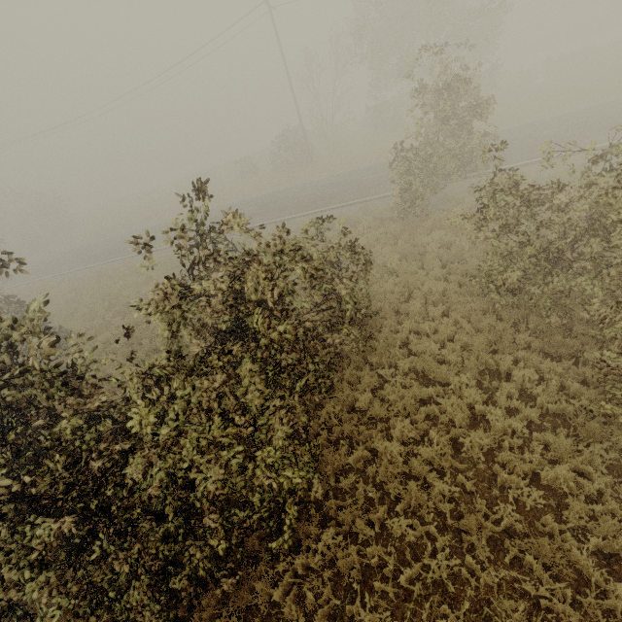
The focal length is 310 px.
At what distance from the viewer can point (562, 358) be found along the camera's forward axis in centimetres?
719

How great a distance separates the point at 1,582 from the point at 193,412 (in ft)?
9.32

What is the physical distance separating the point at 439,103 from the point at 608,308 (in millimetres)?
10240

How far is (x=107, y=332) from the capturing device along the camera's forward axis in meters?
14.7

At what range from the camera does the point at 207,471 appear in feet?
12.8

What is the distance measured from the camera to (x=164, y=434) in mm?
3580

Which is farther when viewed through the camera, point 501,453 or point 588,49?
point 588,49

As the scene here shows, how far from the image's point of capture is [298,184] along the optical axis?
2603cm

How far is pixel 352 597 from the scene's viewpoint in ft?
17.1

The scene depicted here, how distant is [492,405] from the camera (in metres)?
7.00

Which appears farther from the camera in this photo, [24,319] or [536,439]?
[536,439]

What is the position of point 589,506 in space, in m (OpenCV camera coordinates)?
(4.44, 3.12, 4.96)

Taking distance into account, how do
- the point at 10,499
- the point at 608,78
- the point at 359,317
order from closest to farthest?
the point at 10,499
the point at 359,317
the point at 608,78

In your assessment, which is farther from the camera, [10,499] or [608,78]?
[608,78]

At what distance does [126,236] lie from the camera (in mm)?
30281

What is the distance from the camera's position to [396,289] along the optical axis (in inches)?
425

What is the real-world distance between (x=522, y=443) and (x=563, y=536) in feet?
5.26

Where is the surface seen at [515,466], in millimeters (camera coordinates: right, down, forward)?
(3919, 2969, 5957)

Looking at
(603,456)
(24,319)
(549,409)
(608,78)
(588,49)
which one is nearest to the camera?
(24,319)
